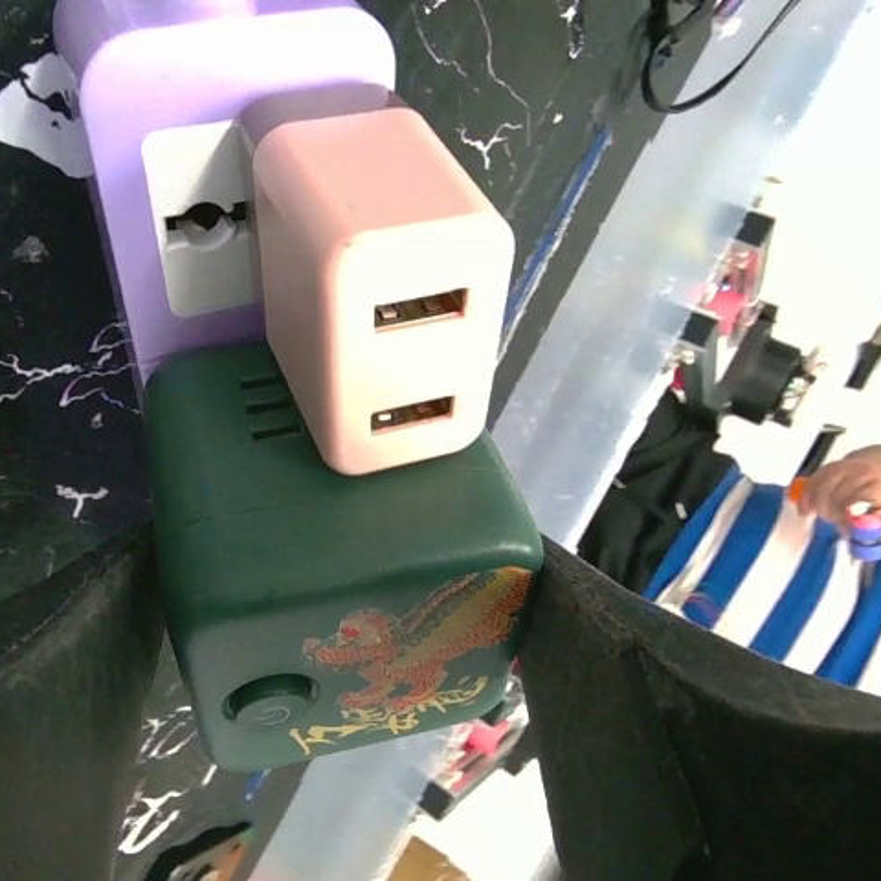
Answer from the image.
Depth to the plug at pixel [342, 588], please.
A) 0.26m
B) 0.41m
C) 0.11m
D) 0.17m
C
What is the depth value of the beige adapter?
A) 0.28m
B) 0.16m
C) 0.05m
D) 0.09m
D
Length of the beige adapter (longest side)?
A) 0.05m
B) 0.03m
C) 0.23m
D) 0.11m
A
